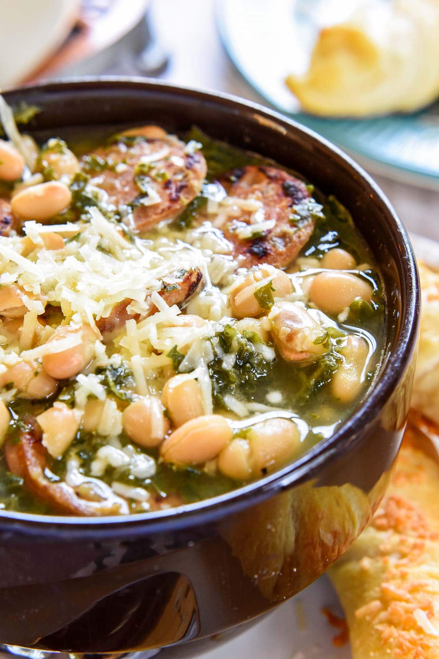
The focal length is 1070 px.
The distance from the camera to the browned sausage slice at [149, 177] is 11 in.
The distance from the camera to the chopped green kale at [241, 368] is 9 in.
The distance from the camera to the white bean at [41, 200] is 10 in.
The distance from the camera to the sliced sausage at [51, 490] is 8 in.
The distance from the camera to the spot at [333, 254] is 10 in.
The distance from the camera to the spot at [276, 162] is 11 in.
